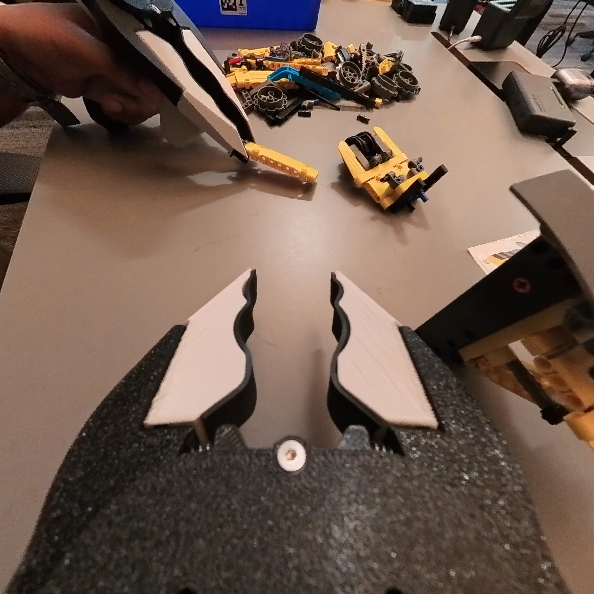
### Guess how far the blue bin located at (x=250, y=13) is from the lens. [centimetres] Return JSON.
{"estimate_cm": 39.0}

### i need the depth for the panel located at (x=281, y=164)
[centimetres] Return JSON.
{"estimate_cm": 23.2}

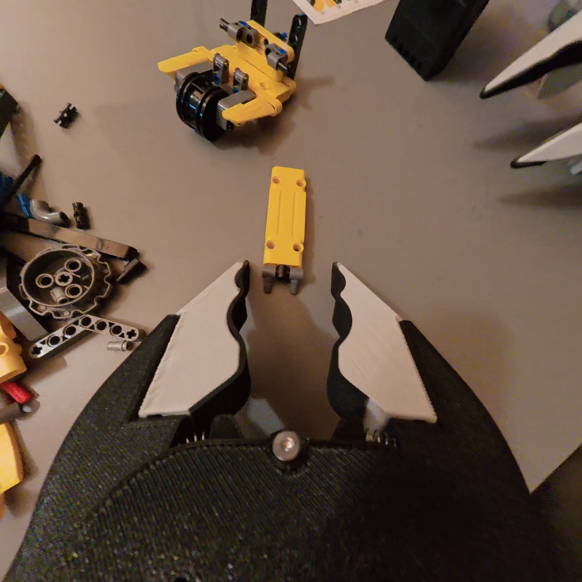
### Guess how far the grey tabletop located at (x=409, y=283) is from the lens. [centimetres] Return JSON.
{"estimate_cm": 16.7}

### i need the depth for the point at (x=545, y=337)
[centimetres] Return JSON.
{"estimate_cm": 17.0}

